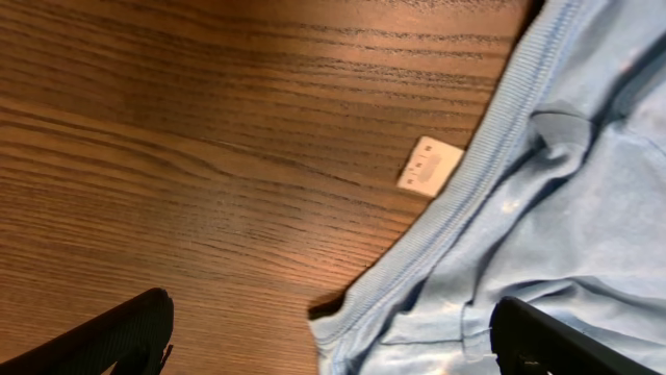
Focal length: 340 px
Is the blue fabric at (539, 230) within 1.8 inches of the gripper's line of approach? Reply YES or NO.
NO
Would the gripper still be short of the blue fabric at (539, 230) after advancing 1 inch in the direction it points? Reply YES or NO.
YES
